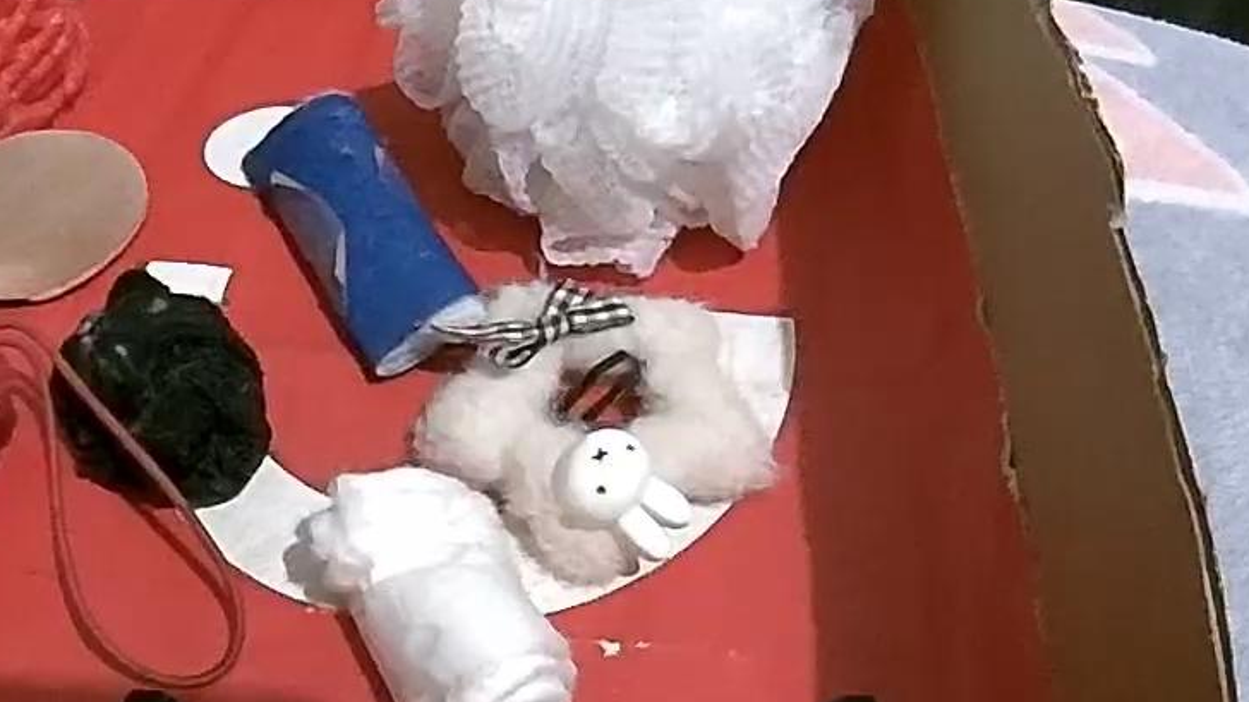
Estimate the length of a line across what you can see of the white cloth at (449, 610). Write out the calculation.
Actual span ~ 2.5 cm
Opposite edges: (370, 651), (520, 575)
Apparent span = sqrt((520 - 370)**2 + (651 - 575)**2) = 168 px
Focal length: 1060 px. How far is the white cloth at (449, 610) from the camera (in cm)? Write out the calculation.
Depth = focal length * actual span / apparent span = 1060 * 2.5 / 168 = 15.8 cm
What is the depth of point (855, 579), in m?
0.173
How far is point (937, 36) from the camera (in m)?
0.204
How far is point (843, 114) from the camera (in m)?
0.232
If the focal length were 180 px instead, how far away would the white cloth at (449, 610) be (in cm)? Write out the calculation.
Depth = focal length * actual span / apparent span = 180 * 2.5 / 168 = 2.7 cm
